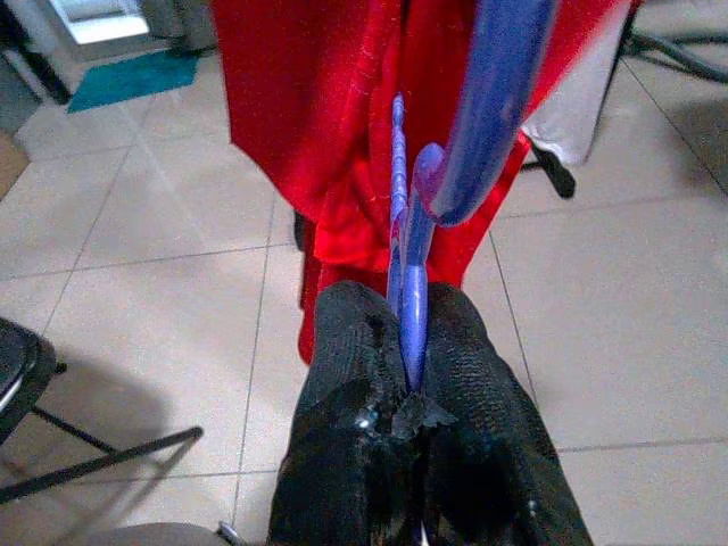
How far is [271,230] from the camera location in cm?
119.1

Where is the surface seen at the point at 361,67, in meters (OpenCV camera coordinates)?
(-0.002, -0.074, 0.163)

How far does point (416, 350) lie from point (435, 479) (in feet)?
0.062

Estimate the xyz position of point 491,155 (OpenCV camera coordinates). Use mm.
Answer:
(16, -15, 57)

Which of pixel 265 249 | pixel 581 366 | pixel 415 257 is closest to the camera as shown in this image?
pixel 415 257

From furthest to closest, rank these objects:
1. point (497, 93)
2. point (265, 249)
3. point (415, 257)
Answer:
point (265, 249), point (415, 257), point (497, 93)

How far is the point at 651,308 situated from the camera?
89.2cm

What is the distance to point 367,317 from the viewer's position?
0.072m

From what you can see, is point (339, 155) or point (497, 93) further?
point (339, 155)

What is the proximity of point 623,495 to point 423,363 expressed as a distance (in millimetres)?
853

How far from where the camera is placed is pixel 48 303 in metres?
1.195

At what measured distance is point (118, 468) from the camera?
898 millimetres

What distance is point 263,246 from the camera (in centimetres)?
116.4

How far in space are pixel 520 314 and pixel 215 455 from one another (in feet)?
2.195

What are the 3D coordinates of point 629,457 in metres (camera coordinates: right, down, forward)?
(0.444, 0.314, 0.761)

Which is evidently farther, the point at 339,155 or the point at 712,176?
the point at 712,176

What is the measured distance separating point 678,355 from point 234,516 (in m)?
0.864

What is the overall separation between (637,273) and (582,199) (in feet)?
0.733

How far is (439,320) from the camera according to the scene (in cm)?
7.4

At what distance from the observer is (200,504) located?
32.72 inches

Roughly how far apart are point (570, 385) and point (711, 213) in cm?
52.5

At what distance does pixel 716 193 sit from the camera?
101.3 cm

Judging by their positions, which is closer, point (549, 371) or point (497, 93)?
point (497, 93)
